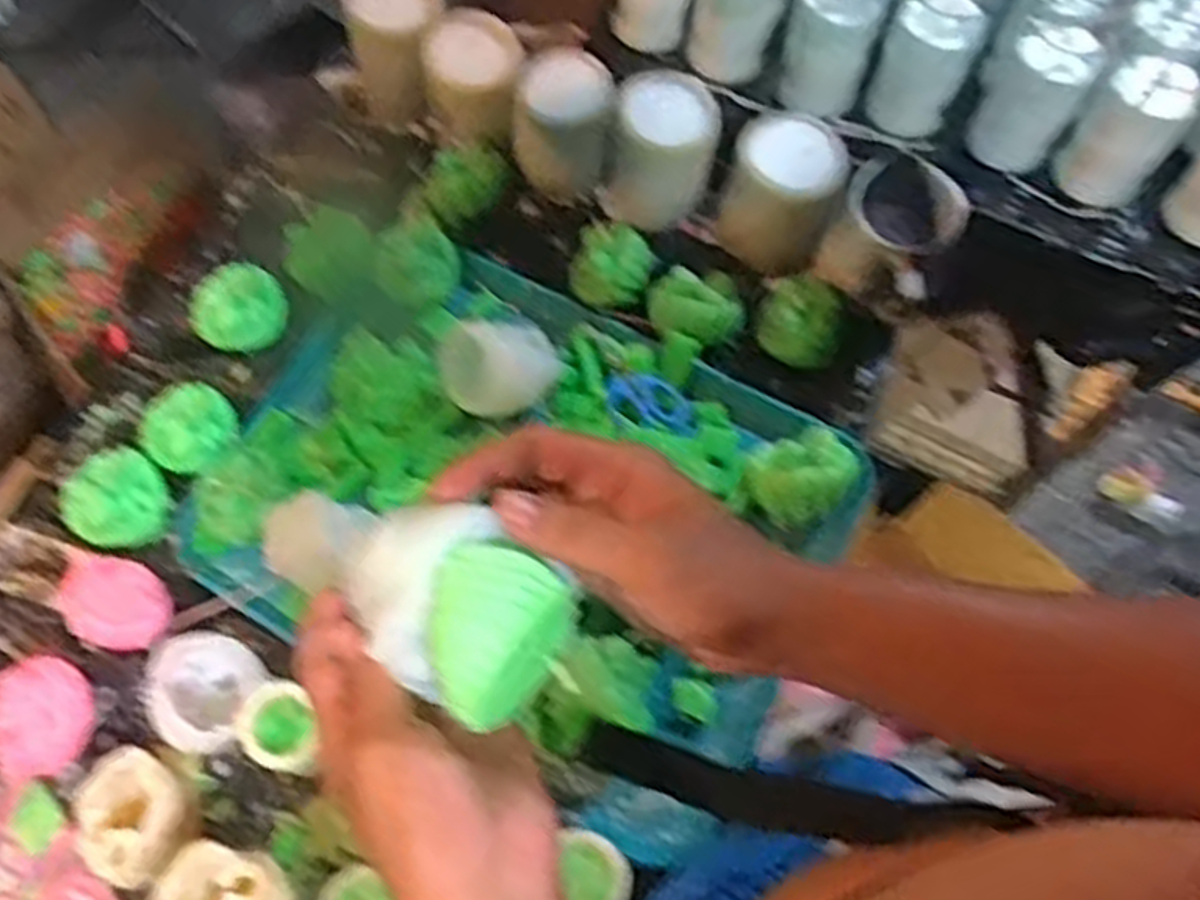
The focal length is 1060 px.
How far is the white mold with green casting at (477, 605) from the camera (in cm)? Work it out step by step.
Opposite edges: (364, 540), (556, 668)
True span ≈ 9.1 cm
Apparent span = √((556 - 364)² + (668 - 540)²) = 231 px
Depth = focal length × true span / apparent span = 1060 × 9.1 / 231 = 41.8 cm
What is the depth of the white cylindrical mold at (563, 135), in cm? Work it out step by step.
Opposite edges: (577, 48), (550, 200)
True span ≈ 13.3 cm
Apparent span = √((577 - 550)² + (200 - 48)²) = 154 px
Depth = focal length × true span / apparent span = 1060 × 13.3 / 154 = 91.5 cm
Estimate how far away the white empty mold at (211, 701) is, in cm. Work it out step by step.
Opposite edges: (225, 634), (165, 745)
True span ≈ 8.6 cm
Apparent span = √((225 - 165)² + (745 - 634)²) = 126 px
Depth = focal length × true span / apparent span = 1060 × 8.6 / 126 = 72.3 cm
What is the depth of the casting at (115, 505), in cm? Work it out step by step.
Opposite edges: (56, 504), (174, 504)
True span ≈ 8.8 cm
Apparent span = 174 - 56 = 118 px
Depth = focal length × true span / apparent span = 1060 × 8.8 / 118 = 79.1 cm
